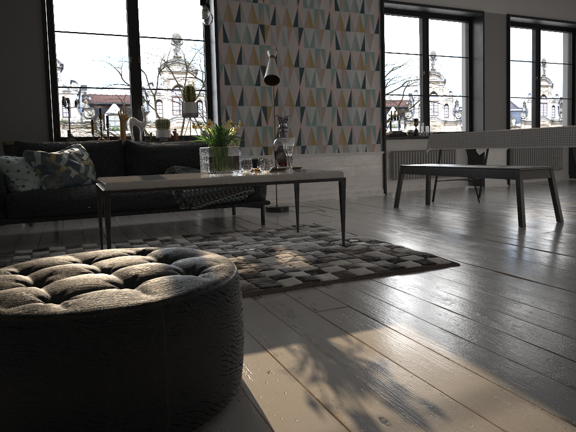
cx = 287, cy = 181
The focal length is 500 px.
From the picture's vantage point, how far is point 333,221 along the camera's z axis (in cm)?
449

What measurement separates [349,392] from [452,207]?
4.19 meters

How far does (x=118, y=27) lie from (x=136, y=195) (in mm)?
34005

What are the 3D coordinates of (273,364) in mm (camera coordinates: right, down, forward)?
(-46, 557, 1521)

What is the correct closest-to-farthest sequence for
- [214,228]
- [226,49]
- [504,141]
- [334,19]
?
[214,228] < [504,141] < [226,49] < [334,19]

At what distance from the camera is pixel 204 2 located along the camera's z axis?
303cm

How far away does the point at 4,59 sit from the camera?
16.2ft

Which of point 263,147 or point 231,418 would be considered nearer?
point 231,418

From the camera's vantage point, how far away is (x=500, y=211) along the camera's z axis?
4800mm

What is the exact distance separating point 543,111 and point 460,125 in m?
11.2

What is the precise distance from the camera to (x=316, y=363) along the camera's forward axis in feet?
4.96

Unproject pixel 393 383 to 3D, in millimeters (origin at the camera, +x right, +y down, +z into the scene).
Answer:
(290, 556, 1370)

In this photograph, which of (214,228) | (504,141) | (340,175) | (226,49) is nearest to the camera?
(340,175)

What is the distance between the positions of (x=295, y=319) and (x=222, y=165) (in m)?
1.43

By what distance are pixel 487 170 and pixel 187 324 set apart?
367 cm

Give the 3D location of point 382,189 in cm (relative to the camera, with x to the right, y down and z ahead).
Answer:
(130, 11, 681)

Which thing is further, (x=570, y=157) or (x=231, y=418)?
(x=570, y=157)

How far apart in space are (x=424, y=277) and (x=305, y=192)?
390cm

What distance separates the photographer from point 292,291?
2291 millimetres

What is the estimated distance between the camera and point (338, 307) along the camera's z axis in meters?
2.04

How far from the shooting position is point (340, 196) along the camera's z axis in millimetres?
3178

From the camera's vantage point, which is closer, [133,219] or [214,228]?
[214,228]

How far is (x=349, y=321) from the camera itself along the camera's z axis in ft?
6.16
